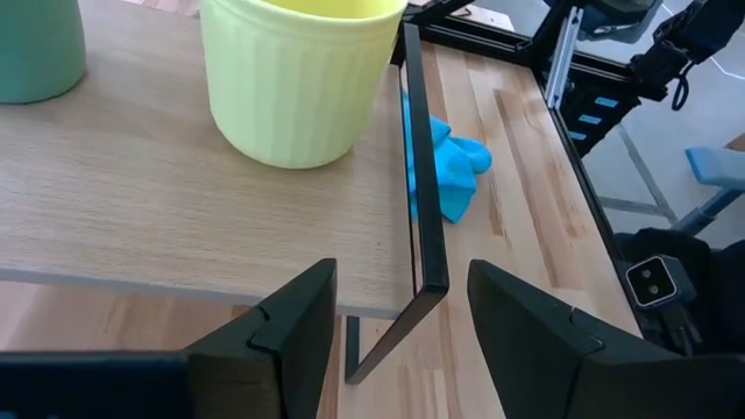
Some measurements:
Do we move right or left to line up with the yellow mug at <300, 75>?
left
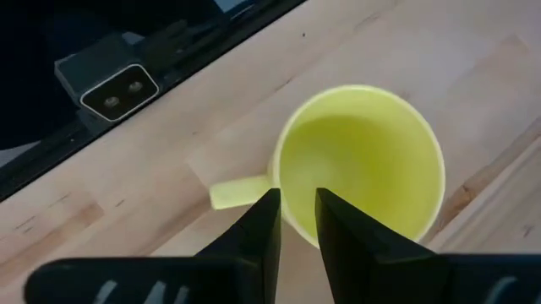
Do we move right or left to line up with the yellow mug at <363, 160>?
right
